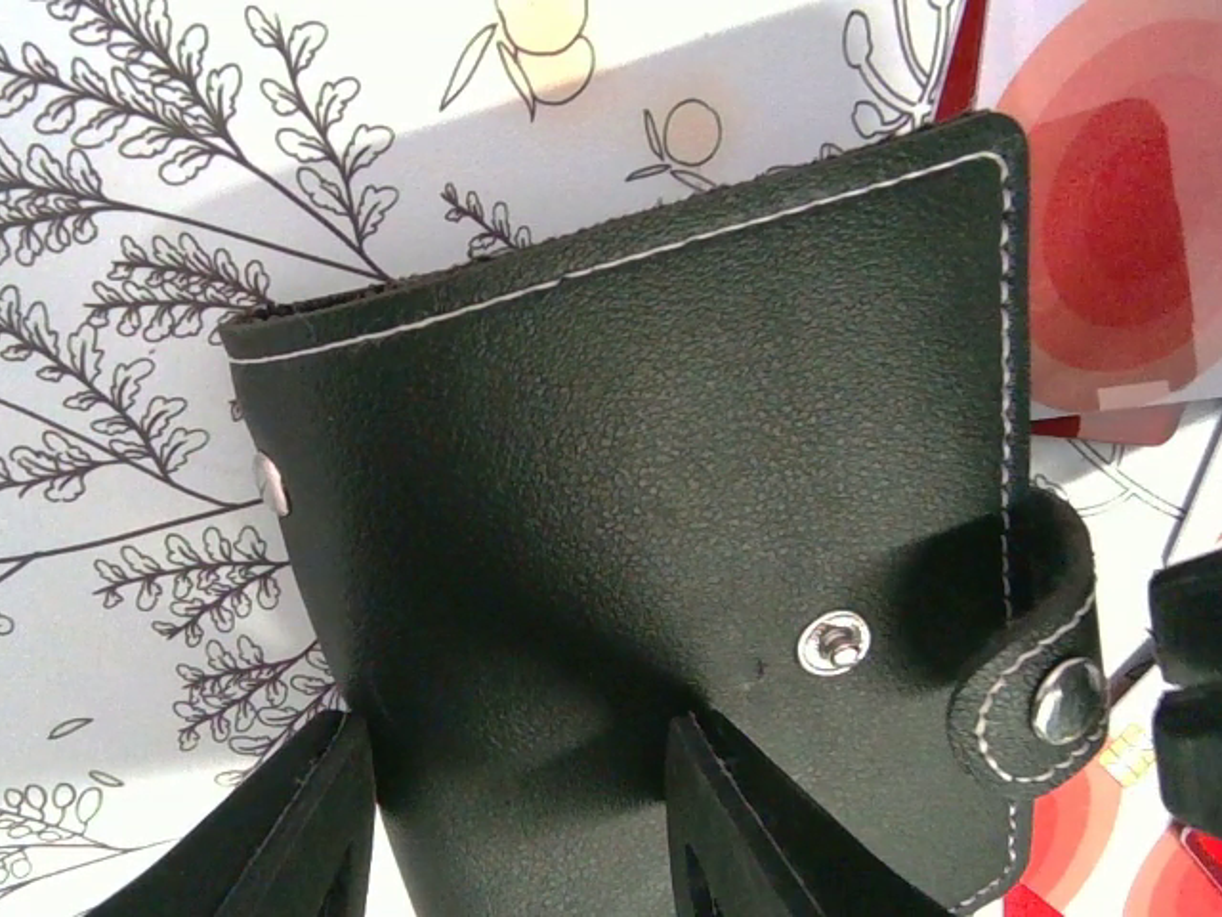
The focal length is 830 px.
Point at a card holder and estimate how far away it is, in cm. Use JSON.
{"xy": [642, 440], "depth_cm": 7.8}
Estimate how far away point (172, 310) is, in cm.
8.2
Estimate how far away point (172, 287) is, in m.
0.08
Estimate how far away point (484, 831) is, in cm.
9.2
